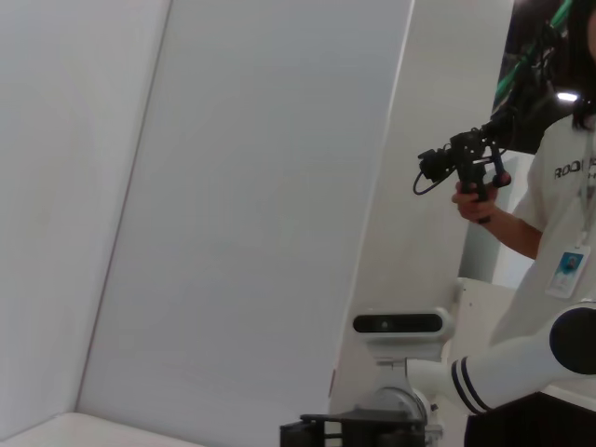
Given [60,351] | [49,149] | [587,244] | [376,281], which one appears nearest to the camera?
[49,149]

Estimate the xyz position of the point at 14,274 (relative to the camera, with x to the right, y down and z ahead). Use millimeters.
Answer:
(-337, 59, 697)

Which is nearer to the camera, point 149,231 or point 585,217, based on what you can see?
point 149,231

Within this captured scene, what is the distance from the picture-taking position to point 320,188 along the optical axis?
0.915m

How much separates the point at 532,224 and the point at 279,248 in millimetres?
603

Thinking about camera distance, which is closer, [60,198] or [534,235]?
[60,198]

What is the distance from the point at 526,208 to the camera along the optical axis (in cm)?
122.9

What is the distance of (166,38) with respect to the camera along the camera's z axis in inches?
37.54

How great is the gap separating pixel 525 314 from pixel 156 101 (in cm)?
79.9

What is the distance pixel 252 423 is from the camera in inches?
35.54

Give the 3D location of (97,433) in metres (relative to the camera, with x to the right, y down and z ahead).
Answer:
(-0.289, 0.310, 0.852)

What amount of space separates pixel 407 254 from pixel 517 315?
81.2cm

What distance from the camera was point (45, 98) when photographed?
0.679 metres

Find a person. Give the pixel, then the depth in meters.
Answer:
[550,214], 1.151 meters

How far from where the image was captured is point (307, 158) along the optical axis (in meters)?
0.919

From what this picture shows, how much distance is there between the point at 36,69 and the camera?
2.133ft

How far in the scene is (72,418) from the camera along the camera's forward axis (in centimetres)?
89.3

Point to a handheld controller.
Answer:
[463, 163]

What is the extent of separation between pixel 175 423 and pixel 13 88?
564mm
